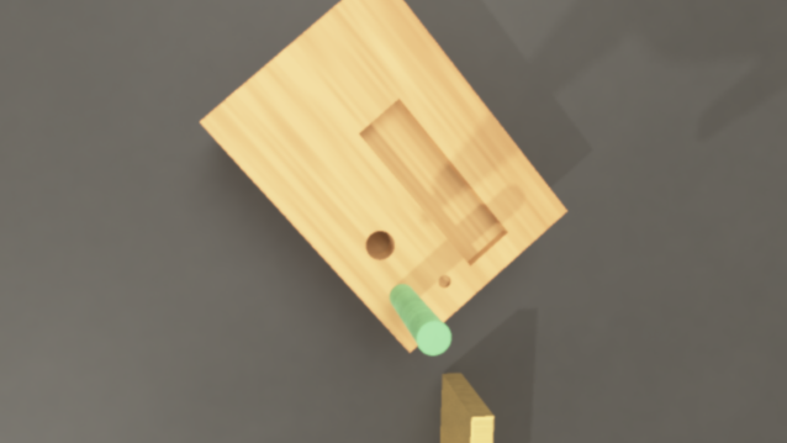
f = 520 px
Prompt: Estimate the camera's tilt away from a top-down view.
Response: 10°

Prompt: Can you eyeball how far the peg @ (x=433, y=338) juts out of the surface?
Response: 2 inches

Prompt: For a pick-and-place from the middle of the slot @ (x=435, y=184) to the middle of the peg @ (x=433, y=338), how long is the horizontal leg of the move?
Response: 2 inches

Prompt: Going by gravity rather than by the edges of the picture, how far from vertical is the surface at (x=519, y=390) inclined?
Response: 90°

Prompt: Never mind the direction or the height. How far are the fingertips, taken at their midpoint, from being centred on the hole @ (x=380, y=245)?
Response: 2 inches

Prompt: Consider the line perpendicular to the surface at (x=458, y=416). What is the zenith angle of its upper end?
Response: 90°

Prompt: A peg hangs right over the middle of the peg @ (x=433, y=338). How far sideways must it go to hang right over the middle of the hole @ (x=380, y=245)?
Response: 1 inch

